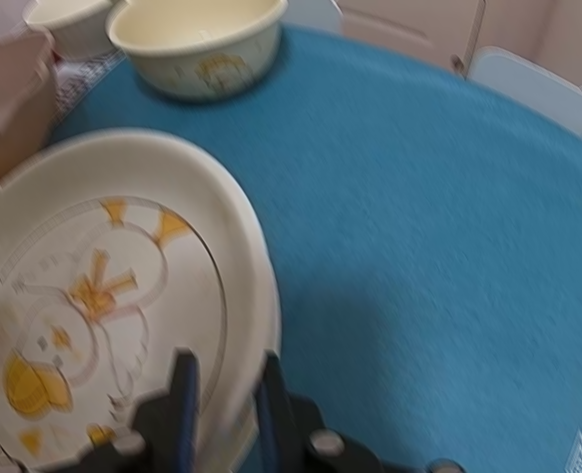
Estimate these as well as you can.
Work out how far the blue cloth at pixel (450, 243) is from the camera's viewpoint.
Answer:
19 cm
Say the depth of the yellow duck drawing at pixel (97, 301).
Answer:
15 cm
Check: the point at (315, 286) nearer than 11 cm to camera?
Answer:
No
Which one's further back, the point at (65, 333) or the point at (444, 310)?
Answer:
The point at (444, 310)
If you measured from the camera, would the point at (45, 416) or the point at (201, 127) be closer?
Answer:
The point at (45, 416)
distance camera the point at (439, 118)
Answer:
23 cm
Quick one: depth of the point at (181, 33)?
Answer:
27 cm
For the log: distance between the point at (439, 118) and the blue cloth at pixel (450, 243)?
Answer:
8 cm
